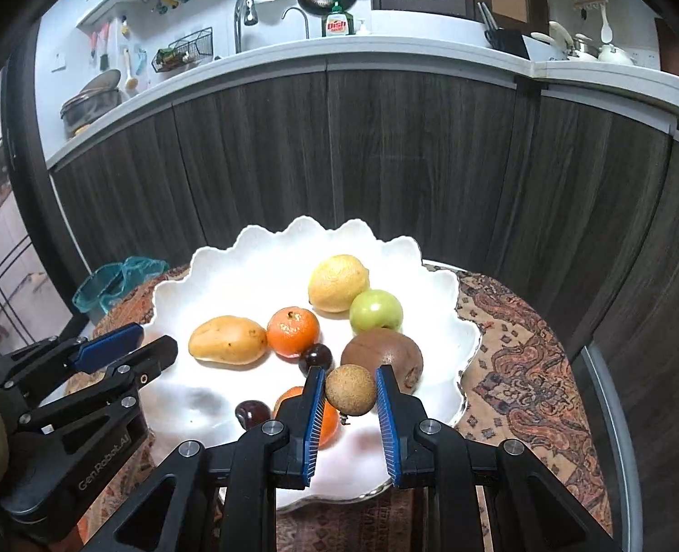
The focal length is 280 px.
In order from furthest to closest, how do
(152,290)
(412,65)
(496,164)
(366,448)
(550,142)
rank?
(496,164) → (412,65) → (550,142) → (152,290) → (366,448)

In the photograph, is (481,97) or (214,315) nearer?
(214,315)

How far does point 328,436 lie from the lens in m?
0.16

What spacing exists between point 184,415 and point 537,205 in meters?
0.65

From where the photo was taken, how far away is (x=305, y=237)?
313mm

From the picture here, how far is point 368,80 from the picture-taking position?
46.7cm

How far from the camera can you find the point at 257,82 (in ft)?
1.60

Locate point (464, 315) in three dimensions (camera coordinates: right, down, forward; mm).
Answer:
(133, 40, 276)

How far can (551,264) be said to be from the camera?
0.41 meters

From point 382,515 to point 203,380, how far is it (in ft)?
0.61

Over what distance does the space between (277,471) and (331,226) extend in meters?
0.66

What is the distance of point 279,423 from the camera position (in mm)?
74

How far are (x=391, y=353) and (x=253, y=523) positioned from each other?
0.15m

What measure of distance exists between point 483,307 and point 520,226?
397 millimetres

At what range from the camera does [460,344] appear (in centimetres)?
18.1

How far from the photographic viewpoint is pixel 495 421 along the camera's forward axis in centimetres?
17.9

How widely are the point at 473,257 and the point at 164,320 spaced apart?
0.69 meters

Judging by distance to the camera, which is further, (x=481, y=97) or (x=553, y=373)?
(x=481, y=97)

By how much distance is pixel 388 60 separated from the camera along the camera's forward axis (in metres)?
0.43

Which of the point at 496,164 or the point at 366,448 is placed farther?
the point at 496,164

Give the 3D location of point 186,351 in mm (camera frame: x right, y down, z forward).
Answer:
(-146, 68, 231)

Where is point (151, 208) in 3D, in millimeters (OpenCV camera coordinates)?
(-590, -225, 723)

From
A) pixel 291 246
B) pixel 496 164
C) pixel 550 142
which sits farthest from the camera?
pixel 496 164
